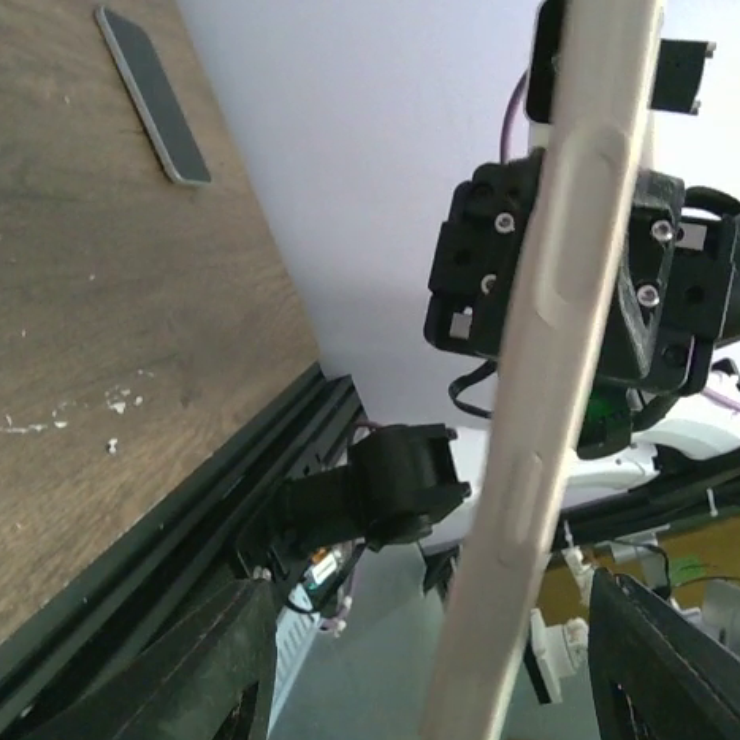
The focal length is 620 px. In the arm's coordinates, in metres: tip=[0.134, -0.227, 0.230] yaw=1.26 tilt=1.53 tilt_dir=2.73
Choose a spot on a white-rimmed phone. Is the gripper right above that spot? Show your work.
White-rimmed phone: at (571, 252)
Going straight down, the gripper lands at: (431, 612)
Gap right in the picture ≈ -0.040 m, after correcting for the viewing angle (in raw pixels, the point is right of the landing spot)
Gap up in the picture ≈ 0.019 m
Picture right, in the arm's axes = (cos(yaw), sin(yaw)) = (cos(1.26), sin(1.26)) = (0.306, 0.952)
Picture up, in the arm's axes = (-sin(yaw), cos(yaw)) = (-0.952, 0.306)
Move = gap right * picture right + gap up * picture up = -0.040 * (0.306, 0.952) + 0.019 * (-0.952, 0.306) = (-0.030, -0.032) m
New position = tip + move = (0.134, -0.227) + (-0.030, -0.032) = (0.104, -0.259) m
Length of the move = sqrt((-0.030)^2 + (-0.032)^2) = 0.044 m
Lined up (within 0.02 m)? 0.044 >= 0.02, so no
